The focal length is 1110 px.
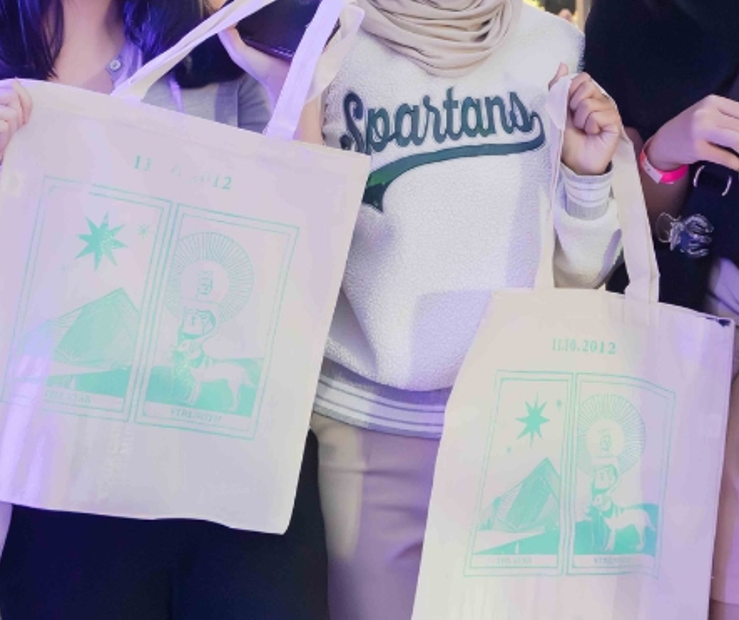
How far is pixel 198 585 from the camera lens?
166cm

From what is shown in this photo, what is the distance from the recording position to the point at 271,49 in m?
1.68

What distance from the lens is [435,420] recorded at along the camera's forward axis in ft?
5.61

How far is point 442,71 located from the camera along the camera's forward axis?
1631 millimetres

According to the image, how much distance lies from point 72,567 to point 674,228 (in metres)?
1.04

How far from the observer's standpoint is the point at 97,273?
1614 mm

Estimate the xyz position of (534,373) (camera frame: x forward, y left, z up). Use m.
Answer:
(1.69, -0.25, -0.09)

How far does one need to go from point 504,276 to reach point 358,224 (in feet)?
0.77

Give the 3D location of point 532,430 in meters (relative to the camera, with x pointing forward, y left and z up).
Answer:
(1.72, -0.25, -0.18)

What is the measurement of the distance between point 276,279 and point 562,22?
627 millimetres

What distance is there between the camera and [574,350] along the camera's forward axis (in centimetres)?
170

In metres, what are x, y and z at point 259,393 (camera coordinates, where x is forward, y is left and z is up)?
(1.66, 0.16, -0.12)

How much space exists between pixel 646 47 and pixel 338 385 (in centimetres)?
72

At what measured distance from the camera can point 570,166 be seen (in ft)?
5.39

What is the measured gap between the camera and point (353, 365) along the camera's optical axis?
1.71 m

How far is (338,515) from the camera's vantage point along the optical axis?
1.75 m

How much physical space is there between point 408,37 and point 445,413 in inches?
22.1

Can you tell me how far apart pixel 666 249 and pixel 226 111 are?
2.41 ft
